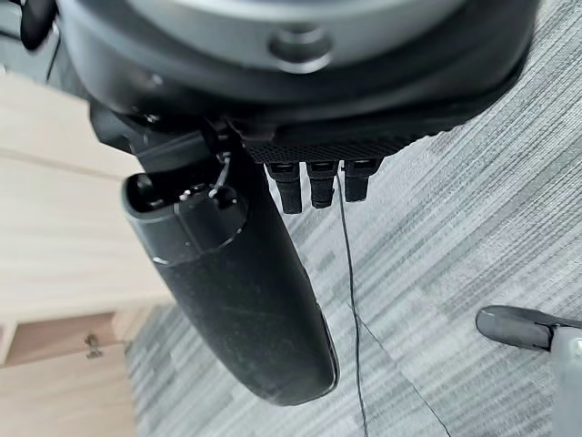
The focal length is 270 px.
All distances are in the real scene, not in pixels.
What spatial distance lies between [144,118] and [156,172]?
12 mm

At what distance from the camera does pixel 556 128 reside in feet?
1.623

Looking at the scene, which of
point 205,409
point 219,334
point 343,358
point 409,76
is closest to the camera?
point 409,76

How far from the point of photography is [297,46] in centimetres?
4.3

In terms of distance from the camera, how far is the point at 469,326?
1.782 feet

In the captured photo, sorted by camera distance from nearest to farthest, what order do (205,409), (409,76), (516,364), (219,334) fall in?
1. (409,76)
2. (219,334)
3. (516,364)
4. (205,409)

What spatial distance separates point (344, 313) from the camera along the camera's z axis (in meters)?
0.697

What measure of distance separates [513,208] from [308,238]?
45.1 cm

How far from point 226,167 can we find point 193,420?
4.087 feet

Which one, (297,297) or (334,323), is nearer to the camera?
(297,297)

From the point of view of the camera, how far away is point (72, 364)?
1062 mm

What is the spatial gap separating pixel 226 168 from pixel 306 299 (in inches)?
1.79

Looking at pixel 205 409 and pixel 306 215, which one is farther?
pixel 205 409

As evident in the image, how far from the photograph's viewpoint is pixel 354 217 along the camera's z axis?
0.700 meters

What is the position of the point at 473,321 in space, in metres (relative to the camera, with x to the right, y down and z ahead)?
(0.356, 0.181, 0.541)

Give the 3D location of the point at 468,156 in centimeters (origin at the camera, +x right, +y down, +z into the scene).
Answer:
(36.3, -14.9, 56.6)

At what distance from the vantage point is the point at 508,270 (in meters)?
0.518

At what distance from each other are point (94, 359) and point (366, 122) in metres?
1.444

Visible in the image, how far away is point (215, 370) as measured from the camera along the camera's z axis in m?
0.959

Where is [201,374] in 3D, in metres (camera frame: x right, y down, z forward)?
(-0.323, 0.527, 1.003)

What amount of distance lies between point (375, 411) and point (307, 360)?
27.27 inches

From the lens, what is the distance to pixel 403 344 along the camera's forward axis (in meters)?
0.611

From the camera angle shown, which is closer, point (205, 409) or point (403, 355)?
point (403, 355)
